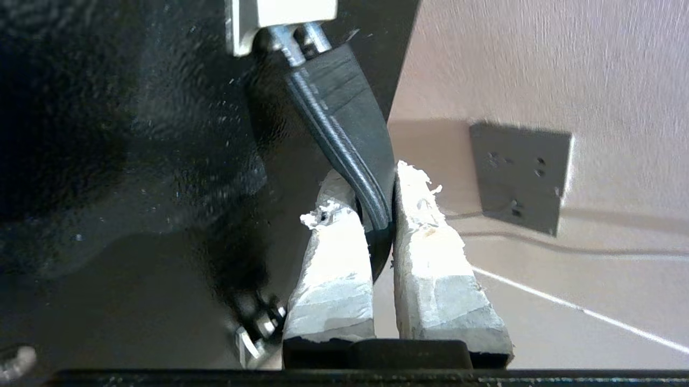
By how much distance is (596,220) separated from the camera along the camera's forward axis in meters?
0.32

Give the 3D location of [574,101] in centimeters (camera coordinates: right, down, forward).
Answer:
(15.8, -6.4, 23.7)

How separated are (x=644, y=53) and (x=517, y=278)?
0.38m

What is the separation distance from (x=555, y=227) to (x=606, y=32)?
0.22 m

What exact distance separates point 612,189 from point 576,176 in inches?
1.11

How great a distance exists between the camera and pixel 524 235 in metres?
0.40

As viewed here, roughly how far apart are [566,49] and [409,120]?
16.5 centimetres

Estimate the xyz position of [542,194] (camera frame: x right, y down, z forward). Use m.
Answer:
(0.190, 0.001, 0.333)

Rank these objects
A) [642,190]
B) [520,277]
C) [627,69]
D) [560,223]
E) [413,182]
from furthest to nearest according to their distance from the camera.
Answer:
[520,277] > [560,223] > [642,190] > [627,69] > [413,182]

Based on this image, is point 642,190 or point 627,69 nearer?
point 627,69

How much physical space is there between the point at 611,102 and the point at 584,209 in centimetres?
13.1

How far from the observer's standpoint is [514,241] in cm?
42.6

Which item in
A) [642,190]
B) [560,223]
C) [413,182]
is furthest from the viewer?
[560,223]

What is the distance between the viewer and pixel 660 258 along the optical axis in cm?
31.3

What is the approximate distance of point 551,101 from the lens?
248 millimetres

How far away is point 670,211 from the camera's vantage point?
269 millimetres

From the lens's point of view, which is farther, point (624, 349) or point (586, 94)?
point (624, 349)

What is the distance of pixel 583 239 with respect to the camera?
0.35 metres

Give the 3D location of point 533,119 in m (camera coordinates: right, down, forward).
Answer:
(0.147, -0.059, 0.269)

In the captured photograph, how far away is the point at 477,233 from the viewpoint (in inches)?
17.99

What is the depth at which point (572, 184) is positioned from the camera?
0.993 feet

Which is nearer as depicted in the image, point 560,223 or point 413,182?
point 413,182

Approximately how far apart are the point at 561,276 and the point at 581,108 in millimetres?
270
